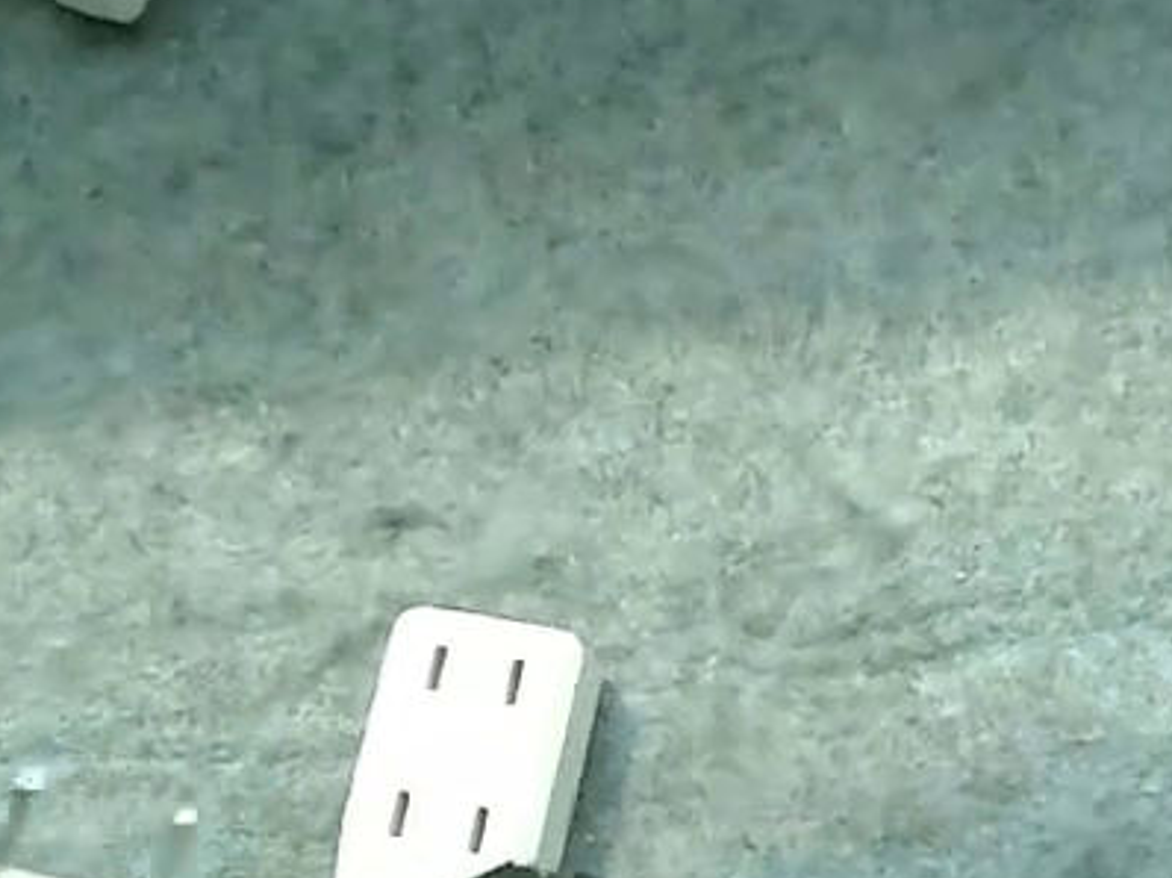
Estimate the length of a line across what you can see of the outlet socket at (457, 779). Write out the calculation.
Real span ≈ 3.2 cm
Opposite edges: (358, 757), (574, 805)
Span in pixels = √((574 - 358)² + (805 - 757)²) = 221 px
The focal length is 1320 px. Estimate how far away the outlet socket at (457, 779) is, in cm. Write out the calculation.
Depth = focal length × real span / span in pixels = 1320 × 3.2 / 221 = 19.1 cm
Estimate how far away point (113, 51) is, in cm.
24.2
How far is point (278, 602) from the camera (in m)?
0.219
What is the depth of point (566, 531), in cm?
22.0
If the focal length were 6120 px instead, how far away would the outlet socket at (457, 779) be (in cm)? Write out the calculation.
Depth = focal length × real span / span in pixels = 6120 × 3.2 / 221 = 88.6 cm
